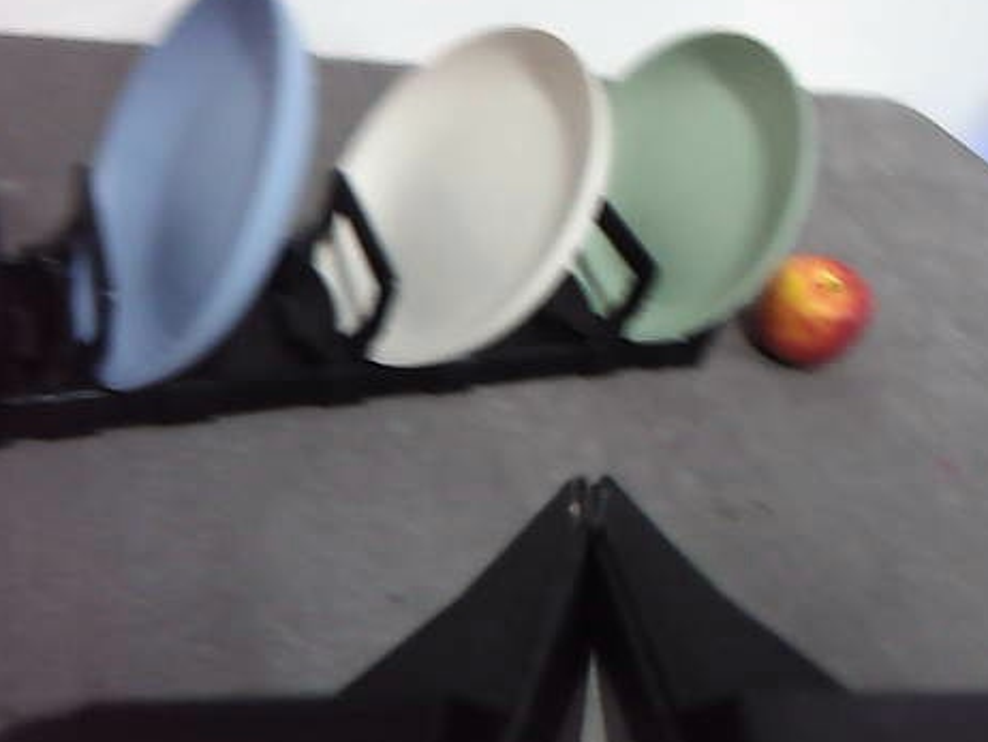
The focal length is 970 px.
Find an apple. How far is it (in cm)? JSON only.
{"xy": [809, 308], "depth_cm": 61.9}
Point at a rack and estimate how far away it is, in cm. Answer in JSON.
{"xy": [18, 377], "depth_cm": 43.1}
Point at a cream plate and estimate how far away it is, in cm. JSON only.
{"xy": [473, 191], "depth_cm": 54.0}
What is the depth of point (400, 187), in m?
0.561
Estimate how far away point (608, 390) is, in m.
0.580
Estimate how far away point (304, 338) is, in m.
0.510
